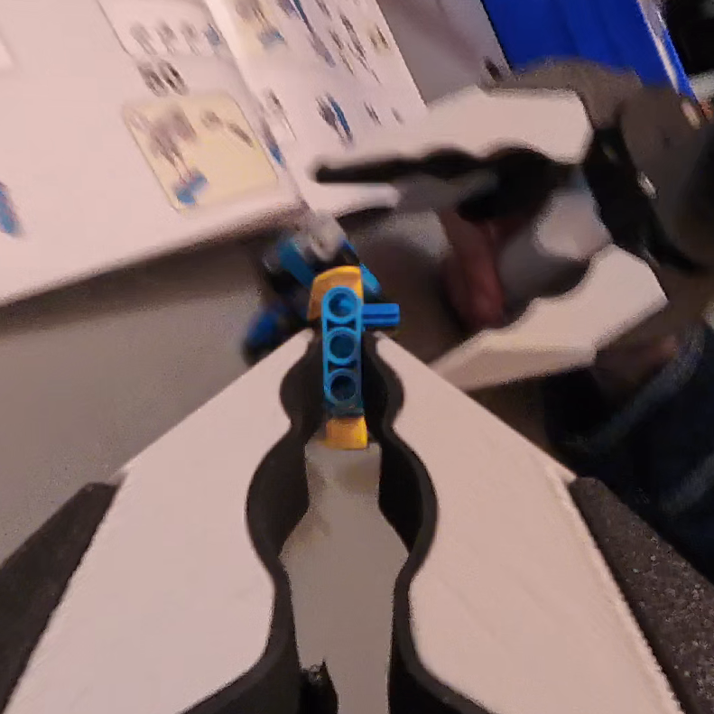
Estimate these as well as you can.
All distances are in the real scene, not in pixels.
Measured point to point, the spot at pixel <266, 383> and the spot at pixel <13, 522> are 7 centimetres apart.
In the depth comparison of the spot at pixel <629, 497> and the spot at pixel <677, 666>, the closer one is the spot at pixel <677, 666>.
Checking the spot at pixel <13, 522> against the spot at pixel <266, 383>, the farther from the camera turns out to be the spot at pixel <13, 522>.
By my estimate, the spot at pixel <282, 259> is 22 centimetres from the camera.
